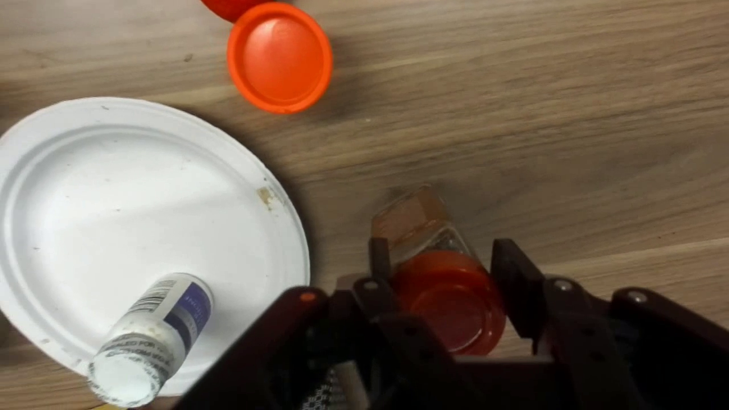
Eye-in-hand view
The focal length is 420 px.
1. What is the depth value of the purple label located at (191, 307)?
Somewhere near 27.6 cm.
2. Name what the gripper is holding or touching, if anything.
A clear bottle with a red-orange cap
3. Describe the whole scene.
A dark gripper reaches over a wood-grain surface, closing around a clear bottle with a red-orange cap. To the left is a round white plate with a small white bottle lying at its lower edge. Near the top are a round orange lid-like object and part of another red one.
4. Camera distance of the point at (262, 187)?
25.8 cm or so.
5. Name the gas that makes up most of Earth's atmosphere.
Nitrogen
6. How far is the point at (411, 234) from me, looking through this camera?
18.8 cm from the camera.
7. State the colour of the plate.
White
